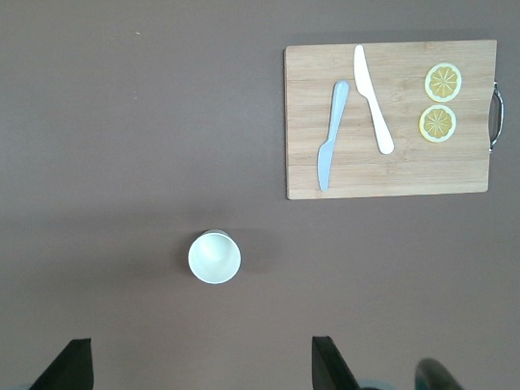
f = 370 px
| the cup forward separation from the jaw tips along the tool axis | 43.1 cm. |
